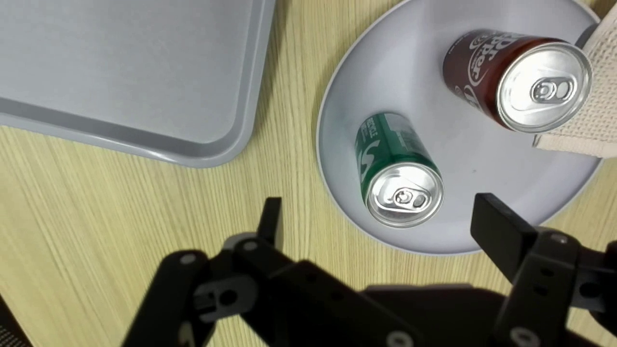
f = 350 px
Question: How long is the can at x=521, y=75? Tell me briefly.
Answer: About 10.6 cm.

Question: How much jaw opening does the can at x=521, y=75 require? Tell me briefly.
Answer: Probably around 5.7 cm.

Question: What depth does the camera see the round grey plate at? Tell me briefly.
Answer: Its depth is about 31.0 cm.

